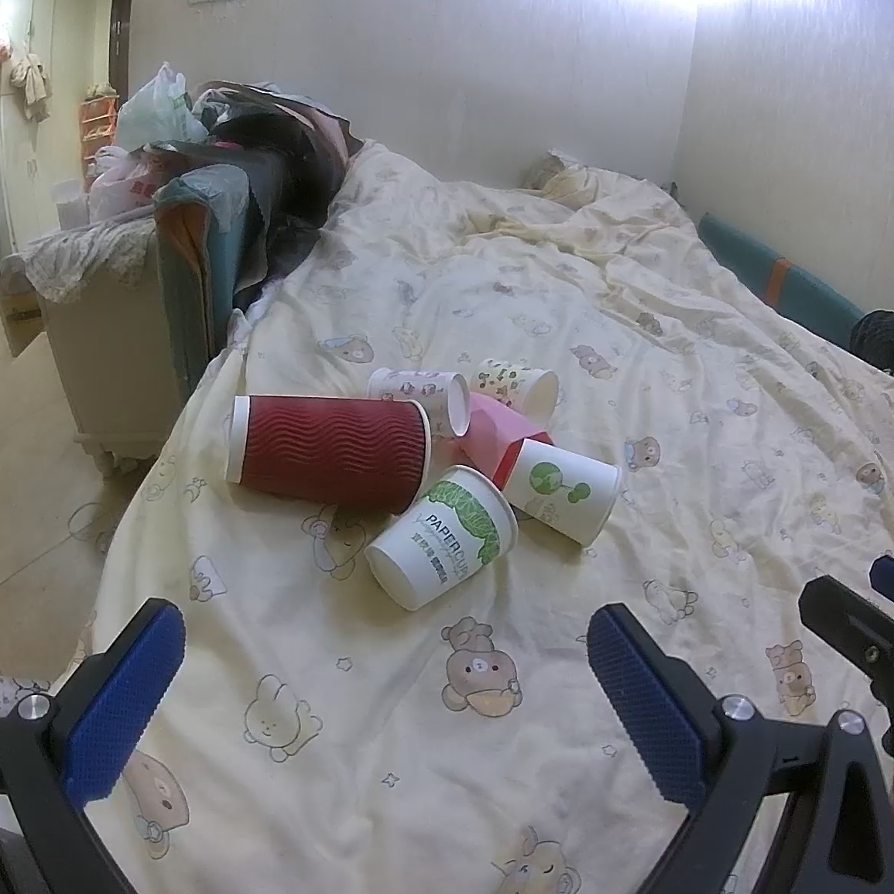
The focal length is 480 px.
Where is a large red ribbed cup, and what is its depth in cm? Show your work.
Position in the image: (349, 452)
Endpoints: (228, 448), (430, 459)
Apparent size = sqrt((430 - 228)^2 + (459 - 448)^2) = 202 px
Real size: about 13.2 cm
Distance from the camera = focal length * real size / apparent size = 480 * 13.2 / 202 = 31.4 cm
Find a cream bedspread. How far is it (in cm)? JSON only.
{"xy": [344, 787], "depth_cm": 20.1}
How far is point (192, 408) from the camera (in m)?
0.393
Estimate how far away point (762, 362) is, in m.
0.642
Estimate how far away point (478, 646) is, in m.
0.289
